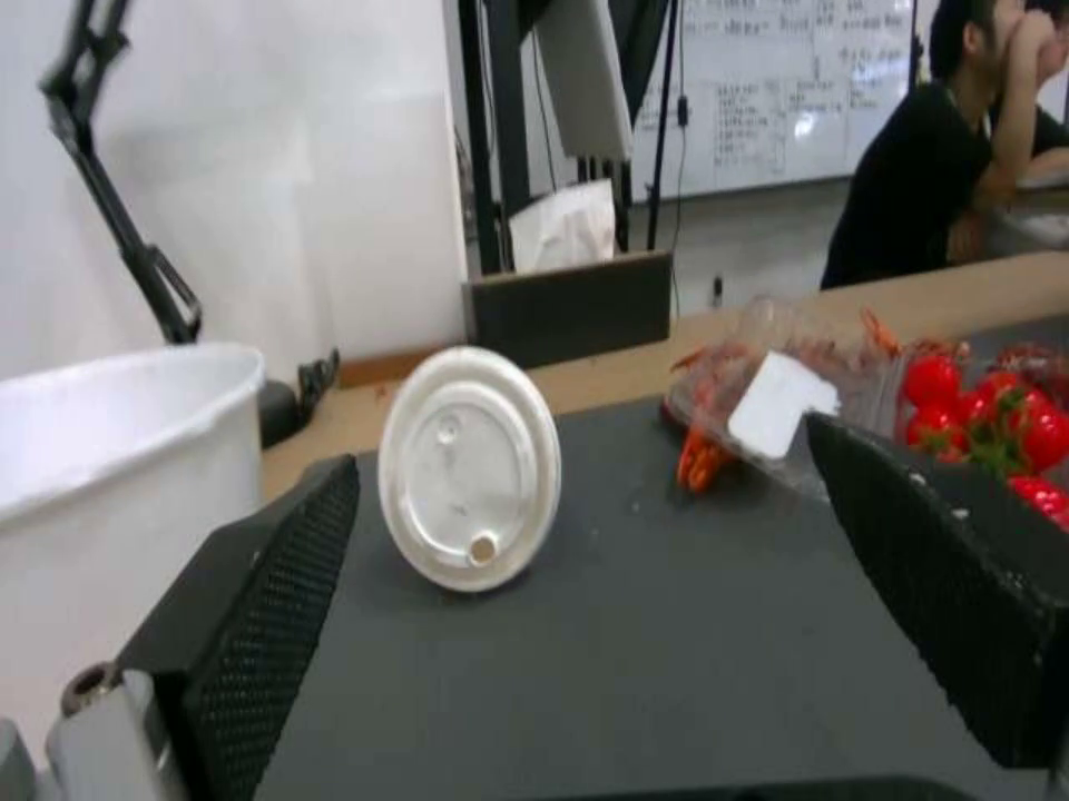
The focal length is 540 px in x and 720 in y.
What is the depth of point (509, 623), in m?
0.245
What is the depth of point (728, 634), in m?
0.223
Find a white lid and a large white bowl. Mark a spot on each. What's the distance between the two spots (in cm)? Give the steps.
White lid: pixel (469, 452), depth ≈ 24.5 cm
Large white bowl: pixel (131, 452), depth ≈ 19.1 cm
Offset across the image ≈ 11.4 cm
Depth offset = 24.5 - 19.1 = 5.4 cm
Total distance = √(offset across the image² + depth offset²) = √(11.4² + 5.4²) = 12.6 cm
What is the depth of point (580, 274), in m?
0.576
